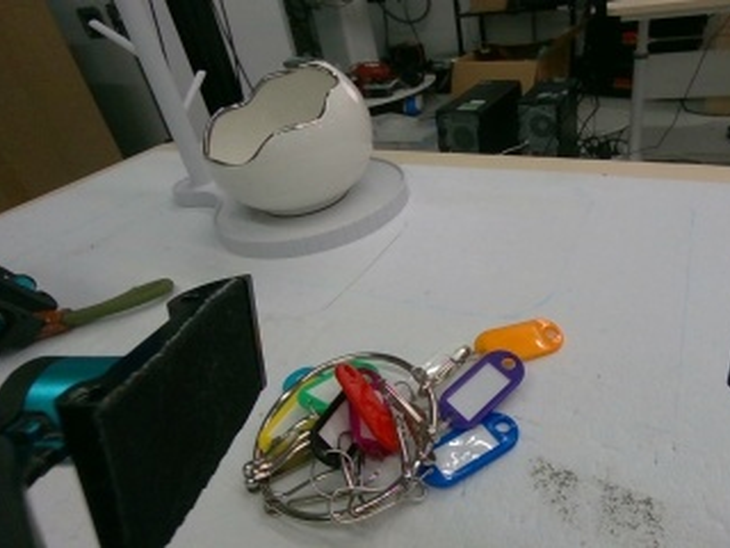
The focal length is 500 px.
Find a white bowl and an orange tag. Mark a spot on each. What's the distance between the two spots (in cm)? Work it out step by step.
White bowl: at (286, 140), depth ≈ 34.0 cm
Orange tag: at (532, 339), depth ≈ 25.6 cm
Gap across the image ≈ 19.8 cm
Depth gap = 34.0 − 25.6 = 8.4 cm
Distance = √(gap across the image² + depth gap²) = √(19.8² + 8.4²) = 21.5 cm
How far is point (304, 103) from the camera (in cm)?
42.8
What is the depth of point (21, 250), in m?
0.452
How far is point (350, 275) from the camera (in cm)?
34.0
